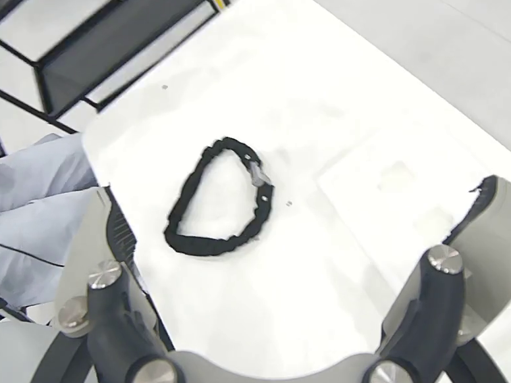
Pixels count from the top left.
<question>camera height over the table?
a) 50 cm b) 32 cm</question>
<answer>a)</answer>
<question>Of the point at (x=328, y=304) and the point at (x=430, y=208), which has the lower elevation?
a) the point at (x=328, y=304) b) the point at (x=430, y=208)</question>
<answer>a)</answer>
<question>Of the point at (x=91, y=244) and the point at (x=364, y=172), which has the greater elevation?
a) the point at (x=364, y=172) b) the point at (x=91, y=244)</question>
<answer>b)</answer>
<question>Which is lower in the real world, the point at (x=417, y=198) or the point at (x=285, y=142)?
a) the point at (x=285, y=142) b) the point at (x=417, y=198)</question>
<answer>a)</answer>
